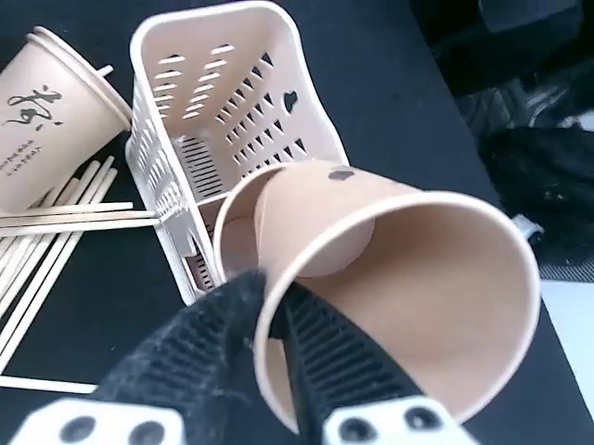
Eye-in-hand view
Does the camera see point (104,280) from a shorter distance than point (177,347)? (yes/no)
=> no
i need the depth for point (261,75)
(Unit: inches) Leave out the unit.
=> 9.5
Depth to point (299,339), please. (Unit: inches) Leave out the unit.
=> 4.1
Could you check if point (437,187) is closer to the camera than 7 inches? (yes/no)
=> no
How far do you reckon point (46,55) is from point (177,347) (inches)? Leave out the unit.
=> 7.9
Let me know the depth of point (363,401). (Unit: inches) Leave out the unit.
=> 3.4
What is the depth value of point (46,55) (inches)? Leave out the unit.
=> 8.8
